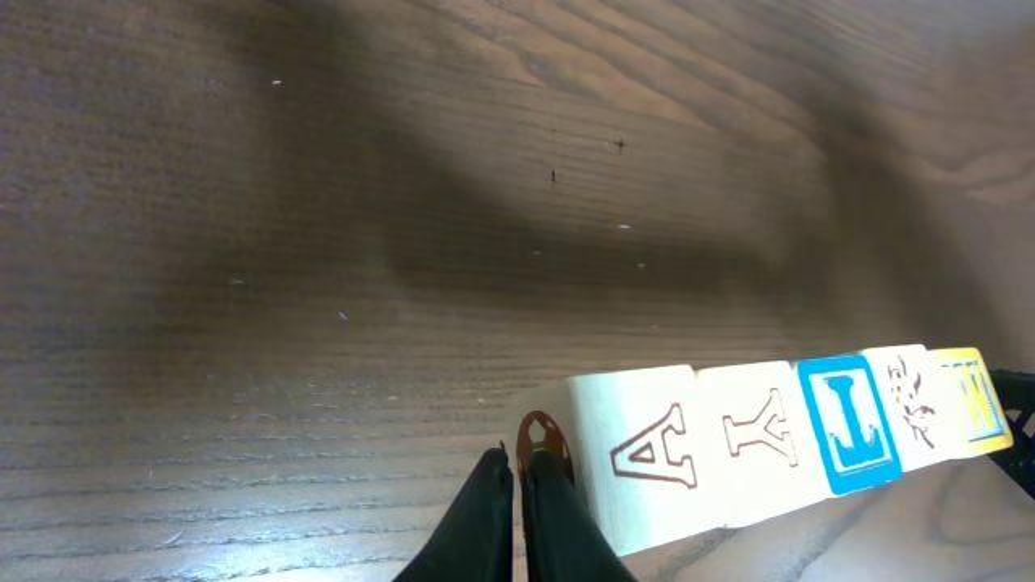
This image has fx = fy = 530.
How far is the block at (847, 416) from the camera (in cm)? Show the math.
Physical span ≈ 3.1 cm
Edges: (831, 358), (868, 487)
Span in pixels = √((868 - 831)² + (487 - 358)²) = 134 px
Depth = focal length × physical span / span in pixels = 530 × 3.1 / 134 = 12.3 cm
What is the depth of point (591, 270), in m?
0.213
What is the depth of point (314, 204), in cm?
16.6
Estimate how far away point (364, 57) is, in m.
0.177
